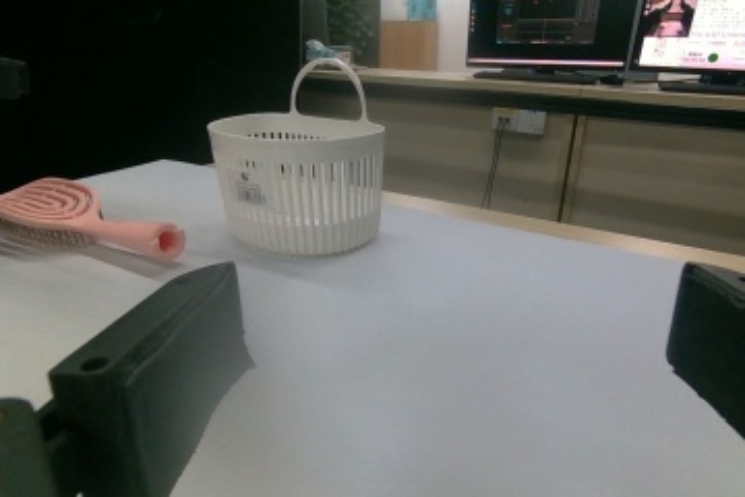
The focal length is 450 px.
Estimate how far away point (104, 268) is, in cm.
35.8
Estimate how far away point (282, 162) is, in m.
0.343
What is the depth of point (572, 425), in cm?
21.9
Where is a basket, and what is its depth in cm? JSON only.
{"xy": [299, 162], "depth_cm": 34.4}
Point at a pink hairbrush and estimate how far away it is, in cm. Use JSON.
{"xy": [46, 212], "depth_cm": 38.1}
